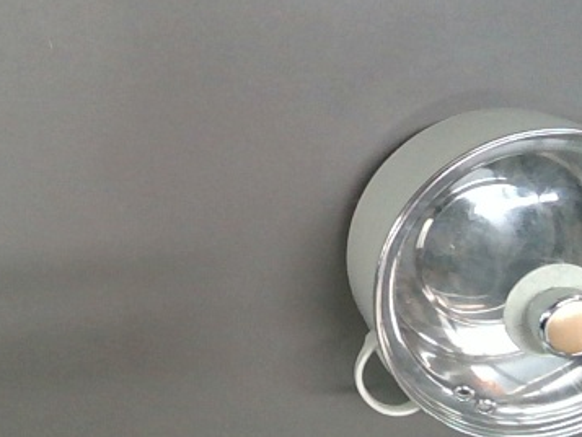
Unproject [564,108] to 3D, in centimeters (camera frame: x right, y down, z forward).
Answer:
(23.7, -9.6, 59.3)

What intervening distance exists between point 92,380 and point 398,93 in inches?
15.97

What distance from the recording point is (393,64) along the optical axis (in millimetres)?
569

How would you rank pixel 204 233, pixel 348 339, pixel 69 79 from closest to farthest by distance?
pixel 69 79
pixel 204 233
pixel 348 339

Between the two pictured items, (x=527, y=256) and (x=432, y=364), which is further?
(x=527, y=256)

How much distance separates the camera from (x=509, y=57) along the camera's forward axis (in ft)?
1.89

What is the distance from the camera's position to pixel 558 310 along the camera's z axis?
0.43 meters

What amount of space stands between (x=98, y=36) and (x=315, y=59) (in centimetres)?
19.0

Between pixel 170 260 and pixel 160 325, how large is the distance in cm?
6.9

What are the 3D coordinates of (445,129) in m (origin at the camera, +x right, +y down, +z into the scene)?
(0.124, -0.072, 0.538)

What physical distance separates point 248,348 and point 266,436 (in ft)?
0.34

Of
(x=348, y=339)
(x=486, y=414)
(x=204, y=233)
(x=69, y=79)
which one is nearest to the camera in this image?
(x=486, y=414)

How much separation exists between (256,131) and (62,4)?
7.92 inches

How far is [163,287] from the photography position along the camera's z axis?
23.66 inches

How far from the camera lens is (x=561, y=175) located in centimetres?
52.0

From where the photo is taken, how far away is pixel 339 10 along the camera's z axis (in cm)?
55.4

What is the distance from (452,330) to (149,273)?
28.2cm

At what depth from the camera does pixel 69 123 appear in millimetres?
555

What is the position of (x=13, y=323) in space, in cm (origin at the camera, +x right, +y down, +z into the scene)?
(-27.7, 10.5, 59.7)

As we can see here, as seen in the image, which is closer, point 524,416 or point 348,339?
point 524,416

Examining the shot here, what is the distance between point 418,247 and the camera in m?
0.55

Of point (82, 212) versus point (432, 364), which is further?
point (82, 212)

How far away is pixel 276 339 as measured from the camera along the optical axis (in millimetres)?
624
